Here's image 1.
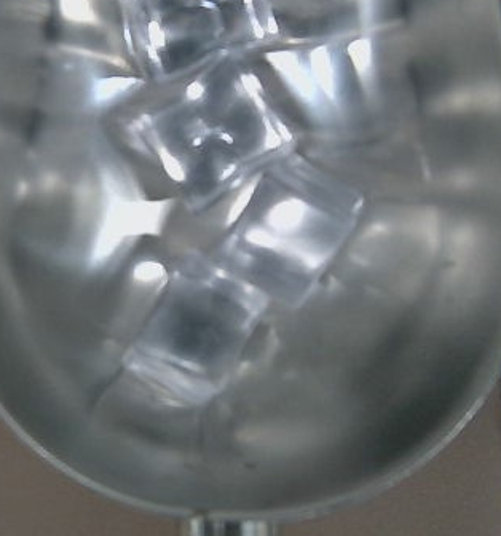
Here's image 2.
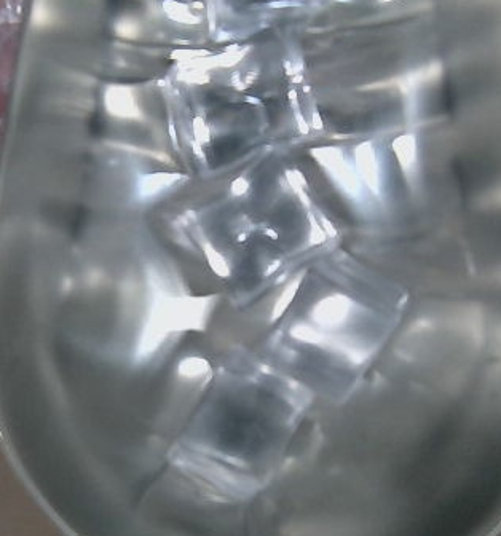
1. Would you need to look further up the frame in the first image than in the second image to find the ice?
Yes
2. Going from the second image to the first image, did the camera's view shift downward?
Yes
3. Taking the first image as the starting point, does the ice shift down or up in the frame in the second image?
Down
